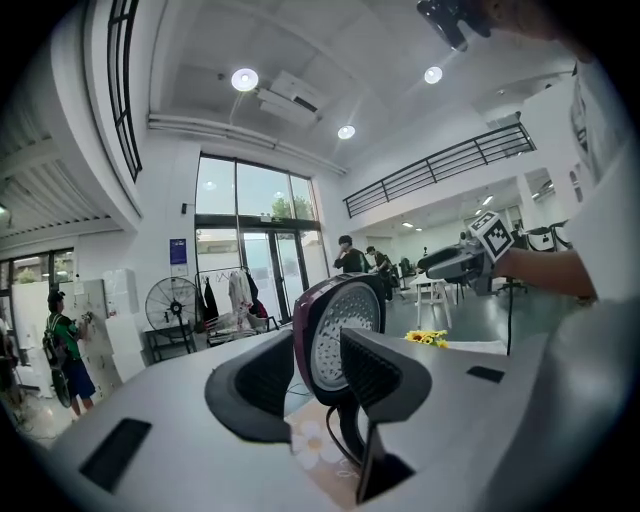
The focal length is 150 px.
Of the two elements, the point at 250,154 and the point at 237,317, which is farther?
the point at 250,154

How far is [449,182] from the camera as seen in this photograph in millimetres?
3003

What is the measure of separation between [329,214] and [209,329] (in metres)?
4.553

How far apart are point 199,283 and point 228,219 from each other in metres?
1.510

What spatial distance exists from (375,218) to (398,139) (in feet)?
9.354

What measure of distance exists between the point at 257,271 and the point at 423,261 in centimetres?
347.0

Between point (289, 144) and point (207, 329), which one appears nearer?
point (207, 329)

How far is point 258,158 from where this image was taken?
3.696 meters

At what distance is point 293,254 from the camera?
13.539ft

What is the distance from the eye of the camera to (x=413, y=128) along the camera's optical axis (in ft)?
11.316

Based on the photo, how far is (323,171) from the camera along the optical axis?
5.262 metres

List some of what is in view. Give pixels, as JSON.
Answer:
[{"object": "lid", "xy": [344, 321]}]

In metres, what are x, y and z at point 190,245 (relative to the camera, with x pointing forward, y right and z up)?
(2.320, -2.319, 0.209)

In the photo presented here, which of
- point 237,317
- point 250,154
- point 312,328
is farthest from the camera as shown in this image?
point 250,154

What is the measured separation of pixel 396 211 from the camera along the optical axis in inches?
167.52

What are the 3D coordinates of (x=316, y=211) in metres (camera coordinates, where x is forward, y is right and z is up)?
(4.995, 0.015, 1.539)

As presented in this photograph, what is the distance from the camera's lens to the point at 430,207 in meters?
3.768

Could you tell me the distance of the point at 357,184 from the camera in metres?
5.243
